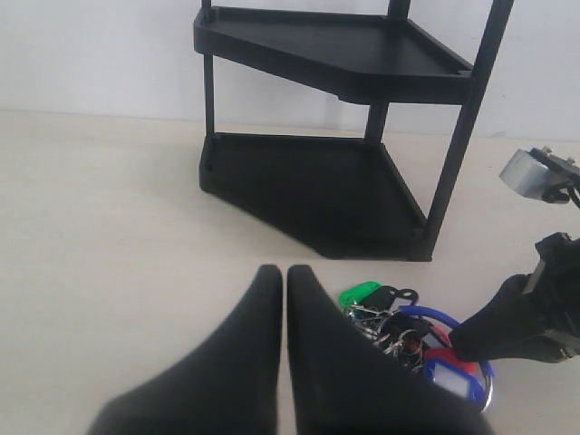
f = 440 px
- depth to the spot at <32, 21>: 604 mm
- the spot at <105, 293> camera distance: 378 mm
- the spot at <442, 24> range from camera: 607 mm
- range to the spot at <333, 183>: 522 mm
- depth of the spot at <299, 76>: 368 mm
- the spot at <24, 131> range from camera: 615 mm
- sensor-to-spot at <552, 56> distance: 637 mm
